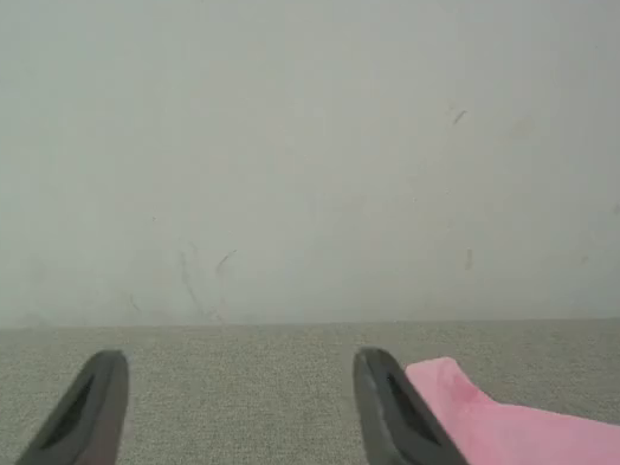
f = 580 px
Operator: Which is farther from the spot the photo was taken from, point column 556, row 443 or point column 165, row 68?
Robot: point column 165, row 68
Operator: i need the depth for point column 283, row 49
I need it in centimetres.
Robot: 46.8 cm
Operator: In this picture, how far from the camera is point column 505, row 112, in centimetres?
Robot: 49.6 cm
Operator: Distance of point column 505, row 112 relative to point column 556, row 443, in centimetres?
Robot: 30.6 cm
